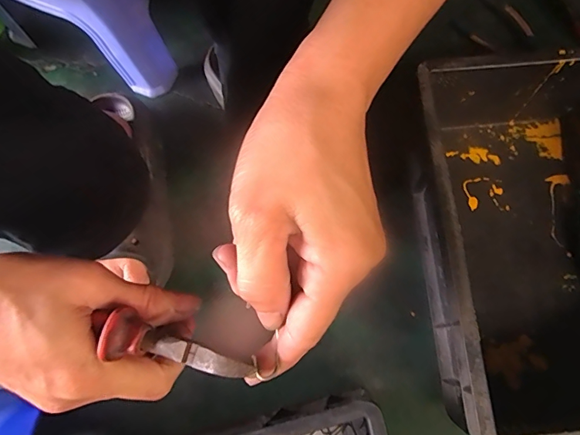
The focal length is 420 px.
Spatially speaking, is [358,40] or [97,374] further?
[97,374]

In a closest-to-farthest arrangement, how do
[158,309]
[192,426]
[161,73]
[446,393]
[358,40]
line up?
[358,40] → [158,309] → [446,393] → [192,426] → [161,73]

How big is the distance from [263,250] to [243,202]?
0.066ft

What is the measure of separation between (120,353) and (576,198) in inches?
18.45

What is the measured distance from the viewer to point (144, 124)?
522 millimetres

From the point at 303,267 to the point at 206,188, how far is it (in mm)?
369

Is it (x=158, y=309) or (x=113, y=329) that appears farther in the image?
(x=158, y=309)

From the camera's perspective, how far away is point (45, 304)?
200 mm

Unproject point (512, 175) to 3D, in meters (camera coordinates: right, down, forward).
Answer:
(0.261, -0.049, 0.462)

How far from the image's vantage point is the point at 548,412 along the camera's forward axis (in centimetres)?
38.3

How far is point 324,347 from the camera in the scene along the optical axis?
458mm

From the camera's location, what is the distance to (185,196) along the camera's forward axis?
0.517 metres

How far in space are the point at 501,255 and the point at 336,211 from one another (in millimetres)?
360

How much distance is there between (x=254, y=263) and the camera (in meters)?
0.165

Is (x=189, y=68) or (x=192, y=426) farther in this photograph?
(x=189, y=68)

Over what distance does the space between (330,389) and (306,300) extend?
0.304 meters

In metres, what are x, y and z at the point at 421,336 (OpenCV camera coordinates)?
(0.143, 0.128, 0.436)

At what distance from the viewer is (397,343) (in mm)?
442

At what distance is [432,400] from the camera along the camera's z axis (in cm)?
41.7

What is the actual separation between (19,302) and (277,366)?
11.5cm

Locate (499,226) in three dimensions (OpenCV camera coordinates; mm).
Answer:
(239, 10, 450)

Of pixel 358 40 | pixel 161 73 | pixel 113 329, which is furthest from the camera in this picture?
pixel 161 73

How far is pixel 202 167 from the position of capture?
522mm
